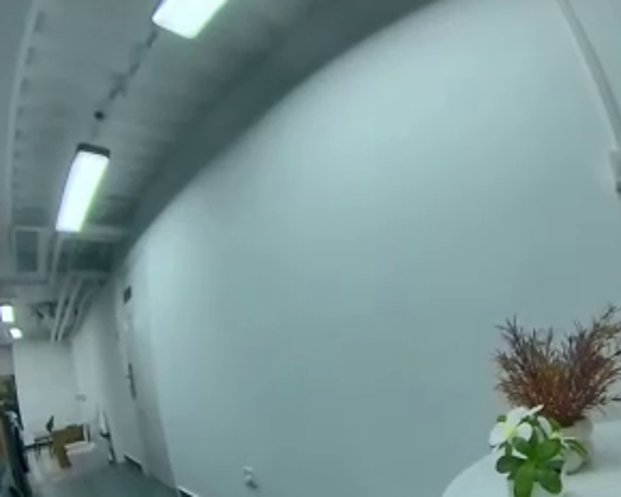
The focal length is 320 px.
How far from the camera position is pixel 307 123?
1424 mm

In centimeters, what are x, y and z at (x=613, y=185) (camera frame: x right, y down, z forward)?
(67.6, -20.3, 56.9)

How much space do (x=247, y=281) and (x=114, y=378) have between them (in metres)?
3.224

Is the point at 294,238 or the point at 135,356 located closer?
the point at 294,238

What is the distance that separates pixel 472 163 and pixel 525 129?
173 mm

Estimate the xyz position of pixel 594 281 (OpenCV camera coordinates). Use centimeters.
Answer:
(63.6, 3.7, 56.2)

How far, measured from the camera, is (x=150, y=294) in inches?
103.74

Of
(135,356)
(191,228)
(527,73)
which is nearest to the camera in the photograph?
(527,73)

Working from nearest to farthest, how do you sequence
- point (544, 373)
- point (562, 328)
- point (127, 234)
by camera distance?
point (544, 373) < point (562, 328) < point (127, 234)

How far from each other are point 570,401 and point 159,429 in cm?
299.1

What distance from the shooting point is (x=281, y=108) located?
1.591m

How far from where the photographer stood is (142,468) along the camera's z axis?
2.994 metres

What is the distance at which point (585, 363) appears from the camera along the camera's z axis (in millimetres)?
343

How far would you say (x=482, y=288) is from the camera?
0.767 metres

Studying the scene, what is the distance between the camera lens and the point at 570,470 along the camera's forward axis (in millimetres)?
301

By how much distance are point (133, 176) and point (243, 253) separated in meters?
1.796

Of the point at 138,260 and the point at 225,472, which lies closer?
the point at 225,472

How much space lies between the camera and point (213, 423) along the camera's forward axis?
175.2cm

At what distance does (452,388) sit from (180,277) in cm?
188.0

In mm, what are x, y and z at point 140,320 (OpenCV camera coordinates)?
(-1512, 550, 2844)

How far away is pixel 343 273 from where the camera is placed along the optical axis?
44.76 inches

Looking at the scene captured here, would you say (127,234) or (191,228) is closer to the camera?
(191,228)

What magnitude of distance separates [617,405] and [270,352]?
1.277 metres
